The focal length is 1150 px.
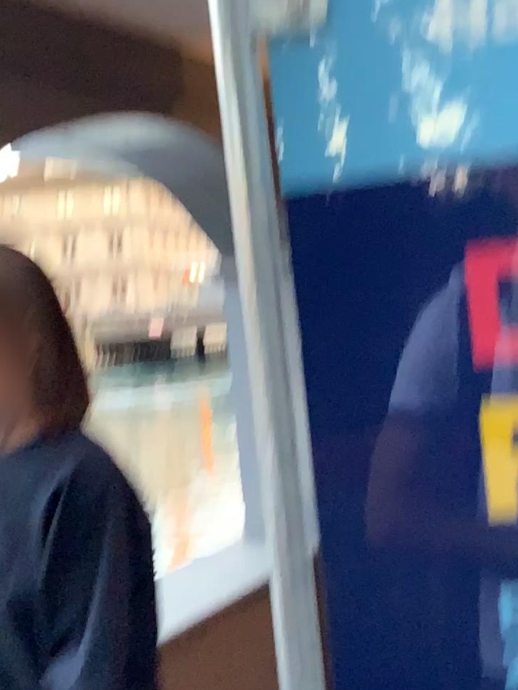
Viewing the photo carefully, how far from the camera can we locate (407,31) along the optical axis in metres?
0.71

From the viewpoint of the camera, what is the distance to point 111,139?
2.90m

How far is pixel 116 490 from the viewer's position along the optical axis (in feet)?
5.38

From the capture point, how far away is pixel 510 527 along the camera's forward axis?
71cm

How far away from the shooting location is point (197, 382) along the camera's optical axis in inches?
150

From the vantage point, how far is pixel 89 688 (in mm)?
1492

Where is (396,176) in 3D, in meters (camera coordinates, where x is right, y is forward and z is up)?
(0.09, 0.72, 0.11)

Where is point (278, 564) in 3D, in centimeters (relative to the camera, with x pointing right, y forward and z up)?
(1, 73, -14)

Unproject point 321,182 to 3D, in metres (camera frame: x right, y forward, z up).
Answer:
(0.04, 0.73, 0.10)

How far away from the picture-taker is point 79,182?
2.90m

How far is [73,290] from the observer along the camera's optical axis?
9.88 ft

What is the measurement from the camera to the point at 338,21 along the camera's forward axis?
0.72 metres
